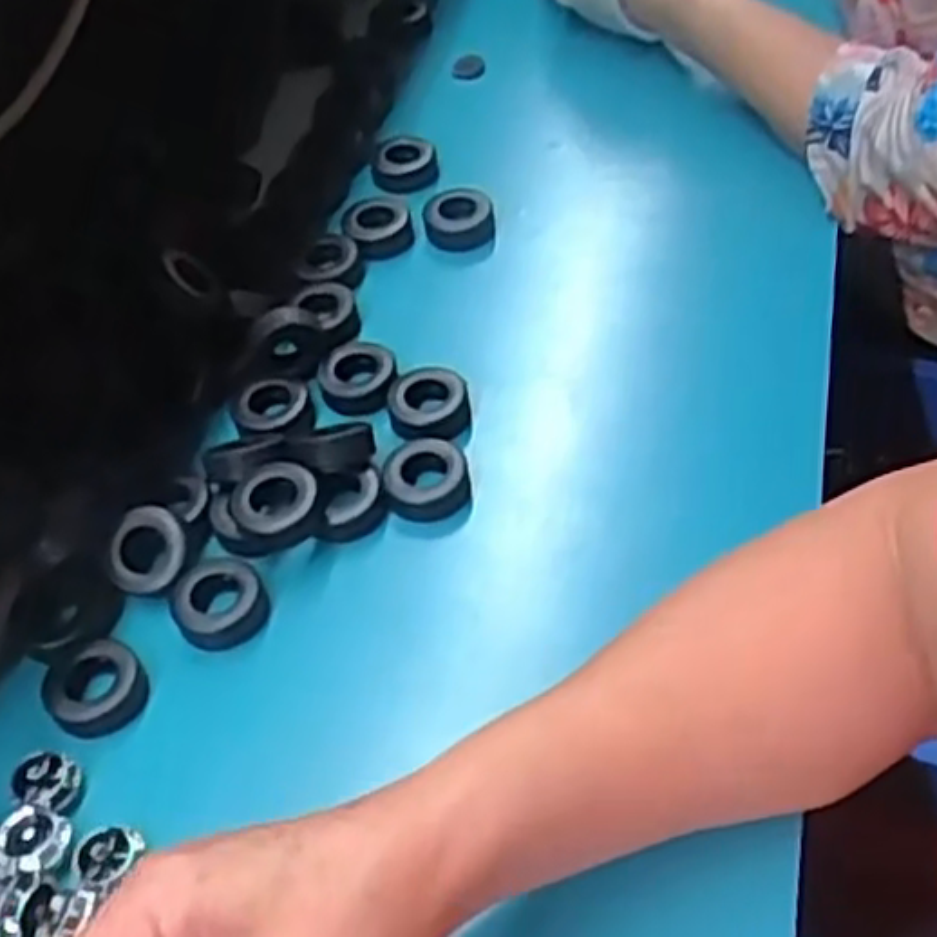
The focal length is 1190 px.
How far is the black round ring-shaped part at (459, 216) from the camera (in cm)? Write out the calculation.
Edge pixels: (423, 219), (495, 219)
Real size ≈ 3.9 cm
Apparent size = 495 - 423 = 72 px
Depth = focal length · real size / apparent size = 1190 · 3.9 / 72 = 64.5 cm
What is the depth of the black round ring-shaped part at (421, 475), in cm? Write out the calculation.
Edge pixels: (382, 480), (471, 480)
Real size ≈ 3.8 cm
Apparent size = 471 - 382 = 89 px
Depth = focal length · real size / apparent size = 1190 · 3.8 / 89 = 50.8 cm
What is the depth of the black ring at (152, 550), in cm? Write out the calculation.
Edge pixels: (150, 505), (150, 596)
Real size ≈ 3.8 cm
Apparent size = 596 - 505 = 91 px
Depth = focal length · real size / apparent size = 1190 · 3.8 / 91 = 49.7 cm
